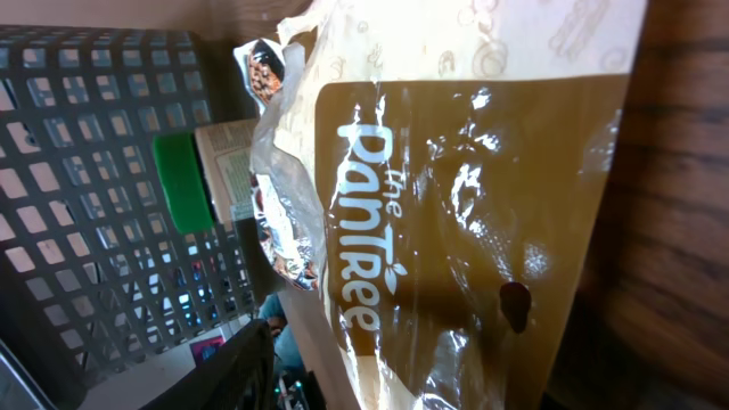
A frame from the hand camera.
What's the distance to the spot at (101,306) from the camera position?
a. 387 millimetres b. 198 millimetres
a
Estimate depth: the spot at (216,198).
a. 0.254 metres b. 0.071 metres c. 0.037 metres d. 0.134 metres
a
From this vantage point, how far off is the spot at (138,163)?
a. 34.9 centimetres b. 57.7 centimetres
a
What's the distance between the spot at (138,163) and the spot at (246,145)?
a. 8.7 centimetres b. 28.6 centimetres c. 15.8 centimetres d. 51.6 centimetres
c
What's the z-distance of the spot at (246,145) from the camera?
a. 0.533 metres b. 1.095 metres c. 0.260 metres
c
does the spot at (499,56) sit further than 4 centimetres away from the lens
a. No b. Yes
b
